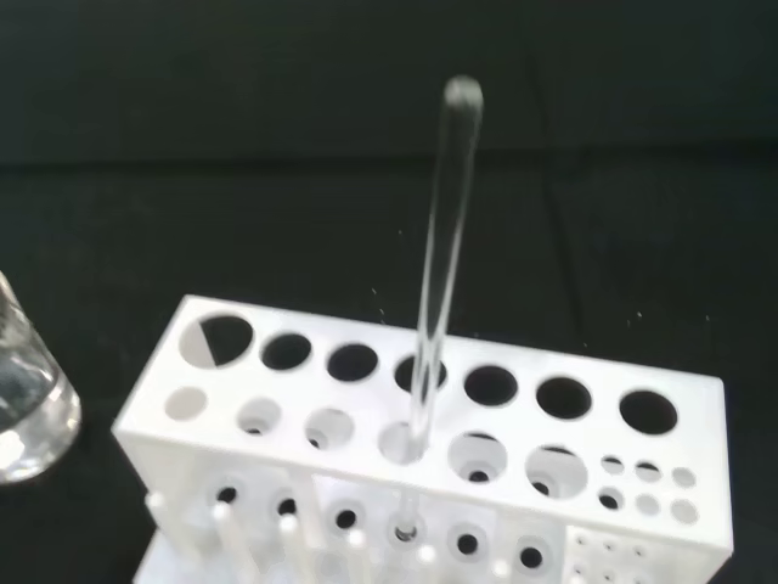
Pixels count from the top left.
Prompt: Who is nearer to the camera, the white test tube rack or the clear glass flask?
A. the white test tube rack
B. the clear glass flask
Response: A

